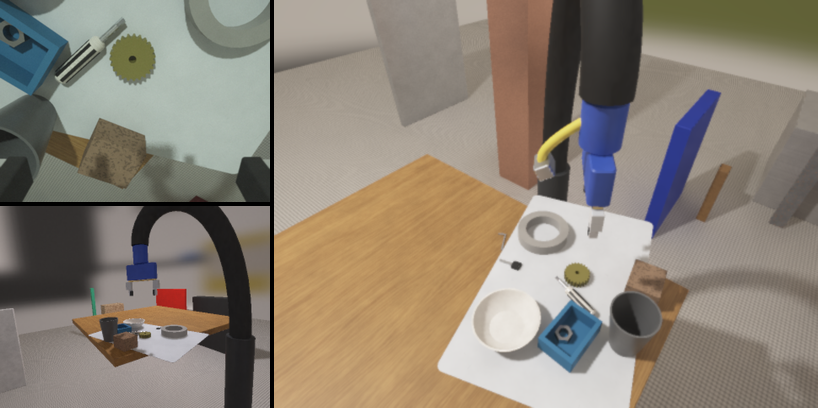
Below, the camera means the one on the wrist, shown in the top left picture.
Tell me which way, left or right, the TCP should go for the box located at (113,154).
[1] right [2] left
[2]
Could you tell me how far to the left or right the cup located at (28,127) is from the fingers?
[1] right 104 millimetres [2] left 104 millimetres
[2]
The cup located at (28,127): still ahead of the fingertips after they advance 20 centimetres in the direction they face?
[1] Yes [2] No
[2]
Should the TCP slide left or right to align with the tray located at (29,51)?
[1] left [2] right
[1]
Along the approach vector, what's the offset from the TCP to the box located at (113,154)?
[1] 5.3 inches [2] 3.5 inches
[1]
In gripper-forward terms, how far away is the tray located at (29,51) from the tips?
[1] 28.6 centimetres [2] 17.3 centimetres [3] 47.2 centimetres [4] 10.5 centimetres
[2]
